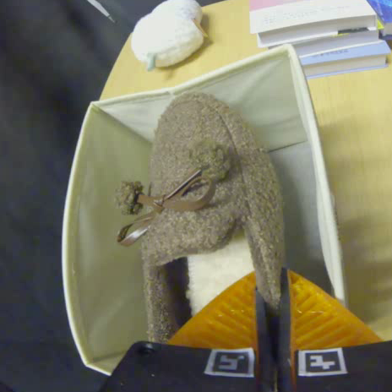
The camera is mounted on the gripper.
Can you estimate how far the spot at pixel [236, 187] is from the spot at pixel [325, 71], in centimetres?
29.2 centimetres
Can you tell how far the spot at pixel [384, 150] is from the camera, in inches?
10.2 inches
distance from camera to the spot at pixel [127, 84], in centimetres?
53.6 centimetres
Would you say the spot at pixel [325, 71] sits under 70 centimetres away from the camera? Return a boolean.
True
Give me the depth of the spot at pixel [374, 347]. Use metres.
0.060 metres
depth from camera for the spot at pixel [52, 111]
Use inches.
22.5 inches
